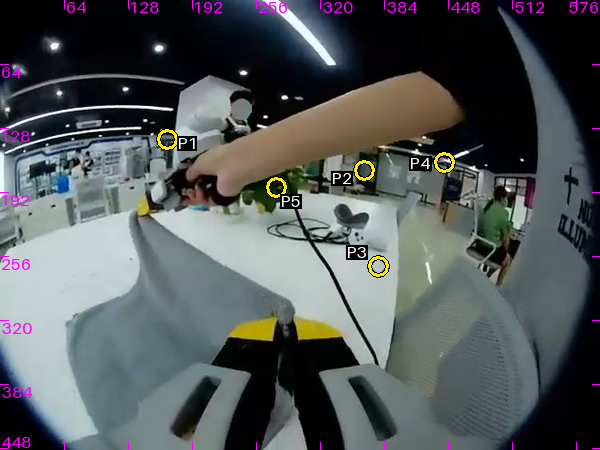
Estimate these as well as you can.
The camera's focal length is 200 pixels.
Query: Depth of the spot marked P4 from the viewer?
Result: 15.4 feet
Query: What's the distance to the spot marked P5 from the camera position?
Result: 2.4 feet
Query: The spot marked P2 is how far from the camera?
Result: 19.9 feet
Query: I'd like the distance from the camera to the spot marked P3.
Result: 1.7 feet
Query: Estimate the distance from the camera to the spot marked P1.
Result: 14.2 feet
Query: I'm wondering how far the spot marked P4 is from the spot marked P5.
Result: 21.5 feet
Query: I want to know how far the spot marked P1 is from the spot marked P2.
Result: 20.1 feet
